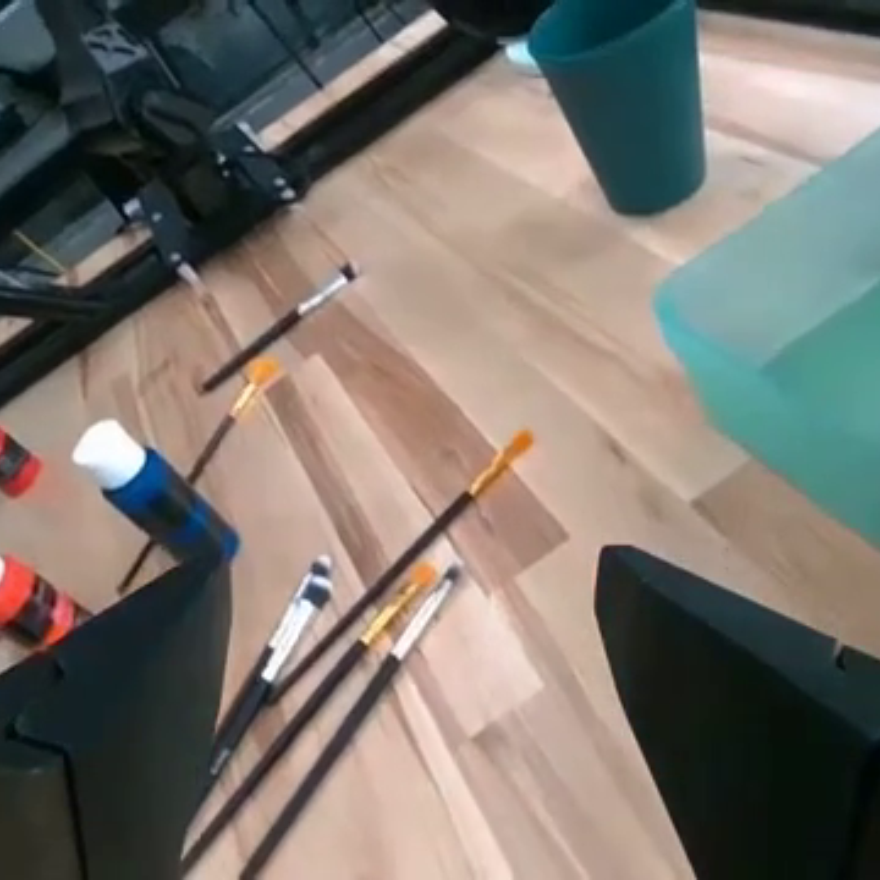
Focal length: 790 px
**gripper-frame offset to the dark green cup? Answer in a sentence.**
That's 11.0 cm to the right, 9.8 cm up and 31.0 cm forward.

